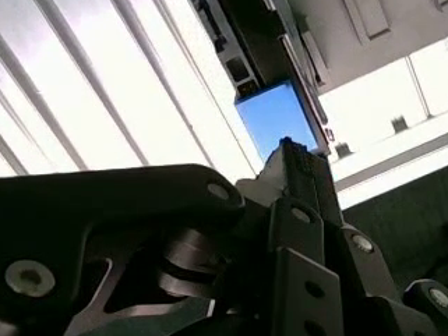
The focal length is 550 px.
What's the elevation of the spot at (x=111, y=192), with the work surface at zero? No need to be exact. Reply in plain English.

Its height is 25 cm.

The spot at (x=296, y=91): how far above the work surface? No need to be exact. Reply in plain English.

Its height is 15 cm.

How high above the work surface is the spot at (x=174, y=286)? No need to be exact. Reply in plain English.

It's 24 cm up.

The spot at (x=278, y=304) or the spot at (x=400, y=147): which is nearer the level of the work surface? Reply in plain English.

The spot at (x=400, y=147) is lower.

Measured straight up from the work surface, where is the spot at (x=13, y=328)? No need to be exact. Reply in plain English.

It's 28 cm up.

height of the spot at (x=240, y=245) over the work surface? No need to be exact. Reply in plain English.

Its height is 24 cm.

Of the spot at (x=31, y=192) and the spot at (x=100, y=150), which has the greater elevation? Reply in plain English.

The spot at (x=31, y=192) is higher.

